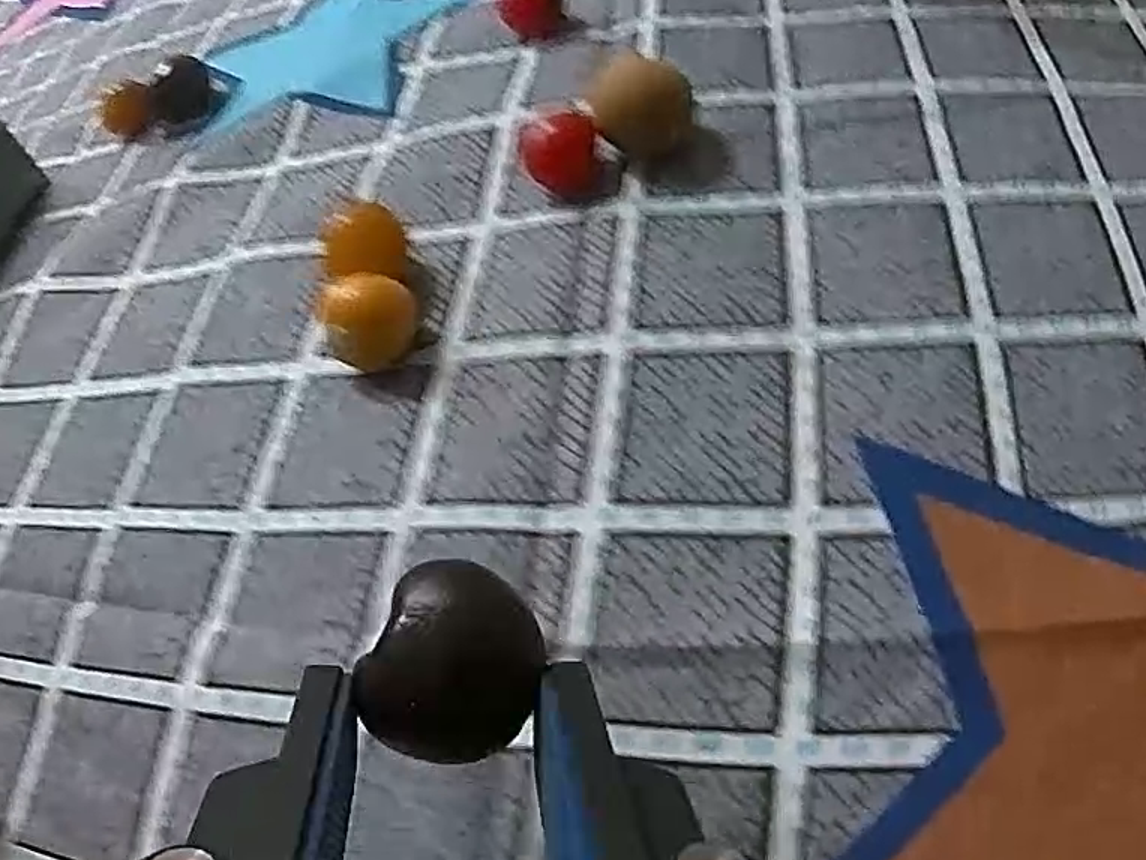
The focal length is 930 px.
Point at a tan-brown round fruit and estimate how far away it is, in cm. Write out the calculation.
Position in the image: (366, 315)
Edges: (367, 273), (367, 371)
Apparent span = 371 − 273 = 98 px
True span ≈ 2.2 cm
Depth = focal length × true span / apparent span = 930 × 2.2 / 98 = 20.9 cm
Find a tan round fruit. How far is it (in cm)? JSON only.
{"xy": [357, 234], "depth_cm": 21.9}
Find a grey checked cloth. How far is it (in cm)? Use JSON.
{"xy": [1049, 227], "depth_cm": 17.0}
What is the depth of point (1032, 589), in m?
0.133
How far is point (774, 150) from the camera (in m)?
0.211
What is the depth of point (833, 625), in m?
0.144
